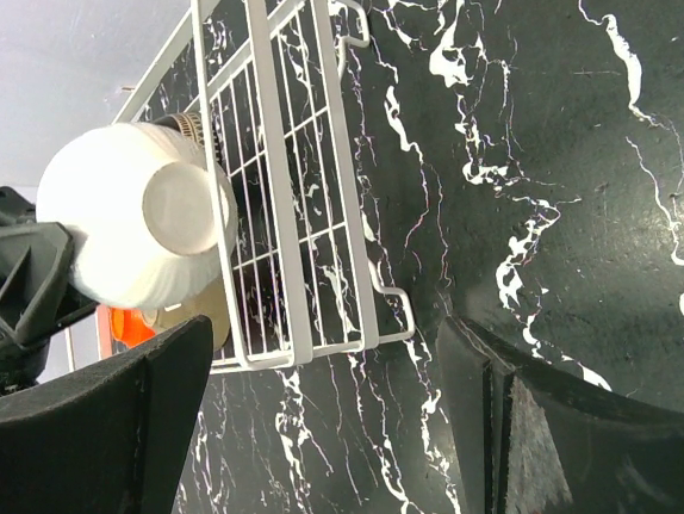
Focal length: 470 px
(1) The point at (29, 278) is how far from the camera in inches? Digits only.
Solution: 10.4
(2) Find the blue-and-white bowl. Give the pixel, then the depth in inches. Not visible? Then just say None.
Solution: None
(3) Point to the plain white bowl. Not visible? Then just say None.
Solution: (136, 223)
